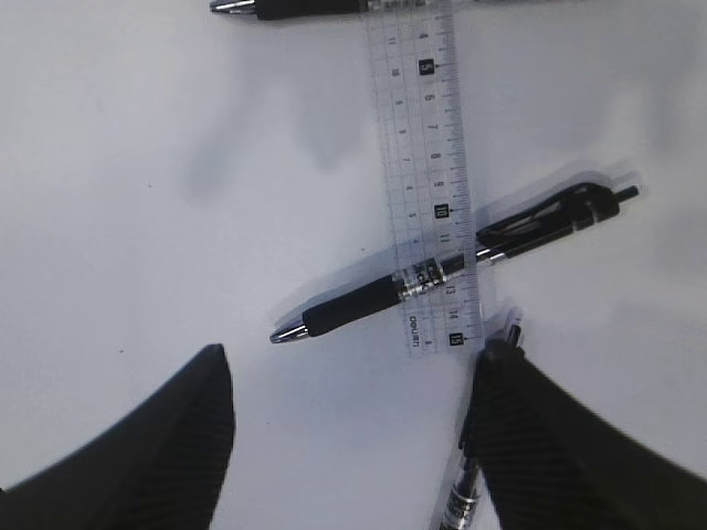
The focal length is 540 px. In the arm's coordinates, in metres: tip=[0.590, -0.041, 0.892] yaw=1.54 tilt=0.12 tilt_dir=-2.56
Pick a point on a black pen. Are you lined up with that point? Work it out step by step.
Black pen: at (582, 204)
Going straight down, the gripper lands at: (361, 230)
Offset right in the picture ≈ 0.079 m
Offset up in the picture ≈ 0.013 m
Picture right, in the arm's axes = (cos(yaw), sin(yaw)) = (cos(1.54), sin(1.54)) = (0.031, 1.000)
Picture up, in the arm's axes = (-sin(yaw), cos(yaw)) = (-1.000, 0.031)
Move = offset right * picture right + offset up * picture up = 0.079 * (0.031, 1.000) + 0.013 * (-1.000, 0.031) = (-0.011, 0.079) m
Target = tip + move = (0.590, -0.041) + (-0.011, 0.079) = (0.579, 0.038) m
Length of the move = sqrt((-0.011)^2 + 0.079^2) = 0.080 m
Lined up (within 0.02 m)? 0.080 >= 0.02, so no
